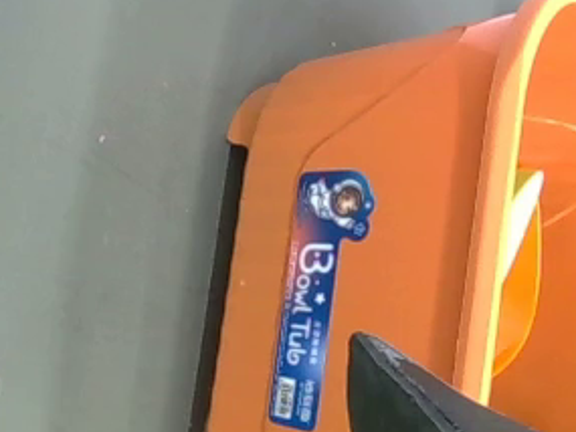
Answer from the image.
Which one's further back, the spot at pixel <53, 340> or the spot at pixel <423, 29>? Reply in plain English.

Of the spot at pixel <53, 340> and the spot at pixel <423, 29>, the more distant from the viewpoint is the spot at pixel <423, 29>.

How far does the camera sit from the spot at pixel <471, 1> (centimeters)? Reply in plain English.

From where the picture was taken, the spot at pixel <471, 1> is about 68.0cm away.

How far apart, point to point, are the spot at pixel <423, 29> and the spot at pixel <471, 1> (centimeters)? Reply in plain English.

As the crow flies, the spot at pixel <423, 29> to the spot at pixel <471, 1> is 8.9cm.

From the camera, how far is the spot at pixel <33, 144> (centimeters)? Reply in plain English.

Looking through the camera, the spot at pixel <33, 144> is about 33.5cm away.

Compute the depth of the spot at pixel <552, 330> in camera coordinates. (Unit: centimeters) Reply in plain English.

Along the camera's viewing axis, the spot at pixel <552, 330> is 55.9cm out.

